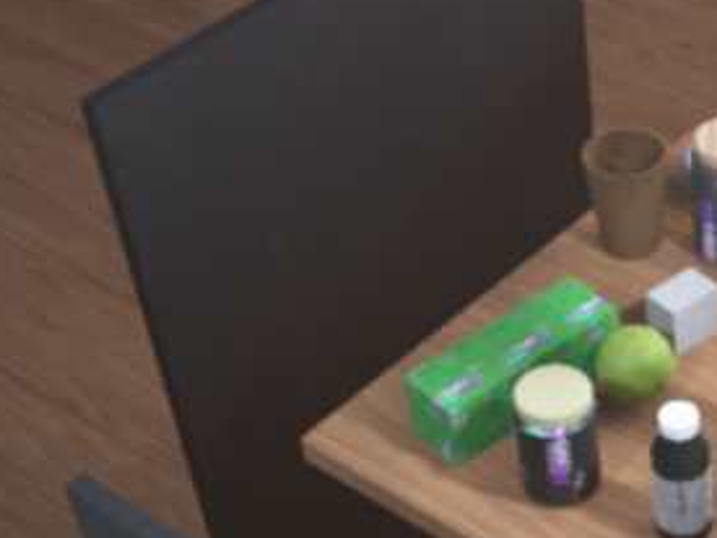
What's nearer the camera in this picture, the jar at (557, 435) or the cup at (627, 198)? the jar
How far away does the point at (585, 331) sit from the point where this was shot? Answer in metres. approx. 1.57m
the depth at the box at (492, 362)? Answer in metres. approx. 1.55m
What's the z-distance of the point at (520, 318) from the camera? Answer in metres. approx. 1.60m
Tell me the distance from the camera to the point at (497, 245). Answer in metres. approx. 2.02m
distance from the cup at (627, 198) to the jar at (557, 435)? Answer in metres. approx. 0.34m
